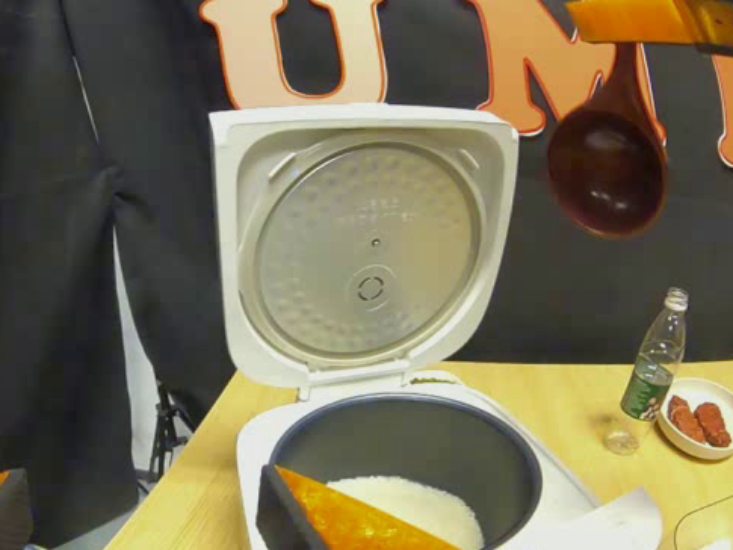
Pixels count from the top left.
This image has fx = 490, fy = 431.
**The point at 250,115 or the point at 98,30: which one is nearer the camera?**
The point at 250,115

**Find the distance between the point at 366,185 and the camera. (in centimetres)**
34.7cm

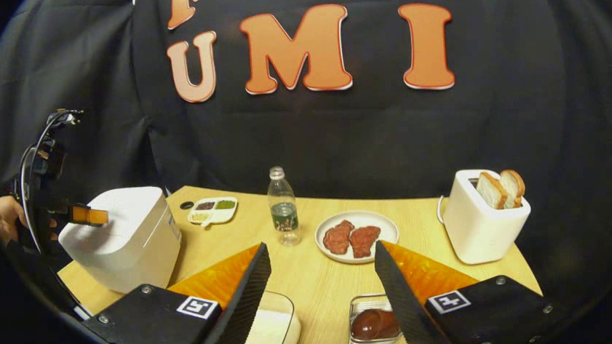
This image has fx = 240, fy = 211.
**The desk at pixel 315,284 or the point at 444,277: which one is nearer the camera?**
The point at 444,277

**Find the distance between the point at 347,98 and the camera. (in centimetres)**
66.0cm

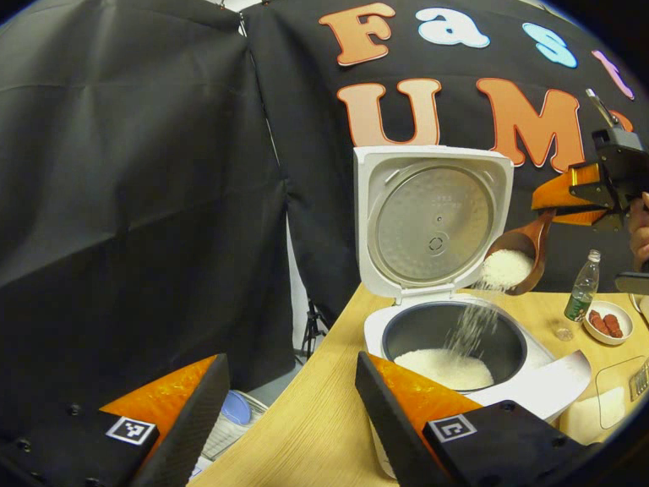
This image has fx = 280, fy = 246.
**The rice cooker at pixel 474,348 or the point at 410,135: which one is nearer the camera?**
The rice cooker at pixel 474,348

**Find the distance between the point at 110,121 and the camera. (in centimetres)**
37.2cm

